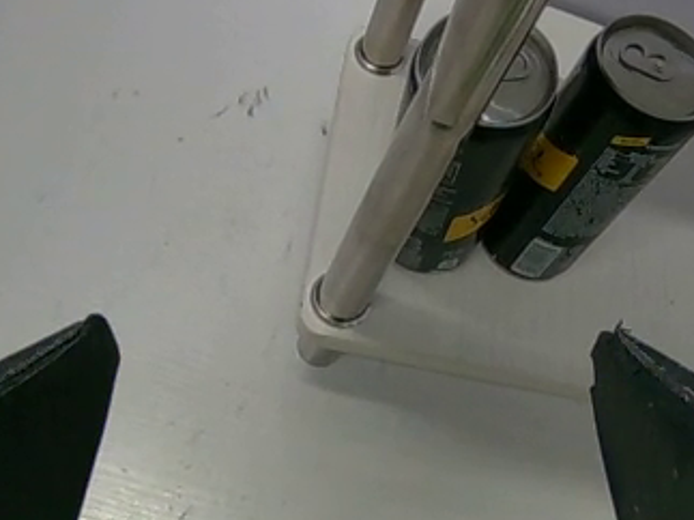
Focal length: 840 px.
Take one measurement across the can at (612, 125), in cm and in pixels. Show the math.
Real size ≈ 14.4 cm
Endpoints: (499, 261), (688, 35)
Size in pixels = √((688 - 499)² + (261 - 35)²) = 295 px
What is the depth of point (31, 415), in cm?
11.6
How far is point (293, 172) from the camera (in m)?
0.519
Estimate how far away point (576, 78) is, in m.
0.349
